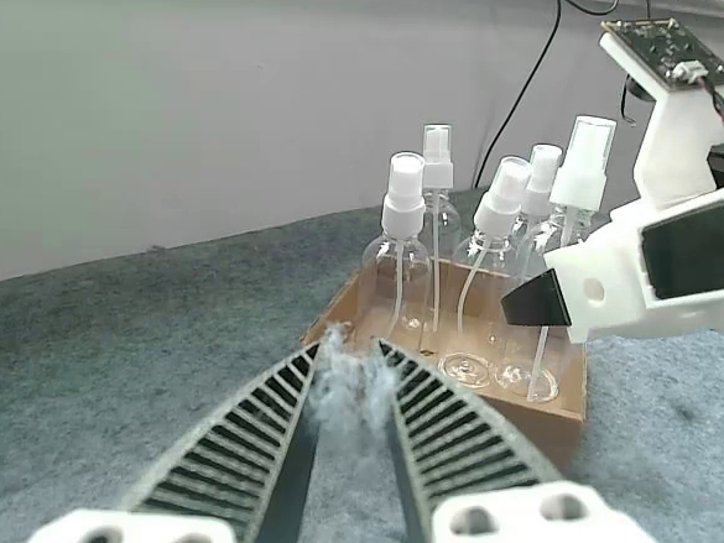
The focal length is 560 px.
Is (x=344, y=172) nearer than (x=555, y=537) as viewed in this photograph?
No

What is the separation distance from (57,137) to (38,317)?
14.6 cm

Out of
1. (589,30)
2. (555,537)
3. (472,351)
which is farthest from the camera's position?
(589,30)

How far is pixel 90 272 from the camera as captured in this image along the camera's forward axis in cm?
49.5

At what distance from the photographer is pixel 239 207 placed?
576mm

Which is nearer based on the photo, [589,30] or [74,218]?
[74,218]

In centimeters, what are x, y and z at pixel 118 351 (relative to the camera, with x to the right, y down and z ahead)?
(-17.0, 5.6, 39.1)

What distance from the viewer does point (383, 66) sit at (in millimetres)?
595

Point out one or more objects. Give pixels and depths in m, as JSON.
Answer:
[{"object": "plain pale wall", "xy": [186, 95], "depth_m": 0.495}]

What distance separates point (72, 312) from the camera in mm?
432

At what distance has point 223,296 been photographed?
0.481 metres

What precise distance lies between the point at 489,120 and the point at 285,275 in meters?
0.363

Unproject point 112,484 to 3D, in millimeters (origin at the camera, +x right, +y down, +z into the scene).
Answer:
(-128, 109, 287)

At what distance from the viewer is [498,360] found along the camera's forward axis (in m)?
0.416

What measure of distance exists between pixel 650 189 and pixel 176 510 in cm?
20.1

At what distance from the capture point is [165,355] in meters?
0.392

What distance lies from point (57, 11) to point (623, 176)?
32.23 inches

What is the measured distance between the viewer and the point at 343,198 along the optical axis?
2.127 ft
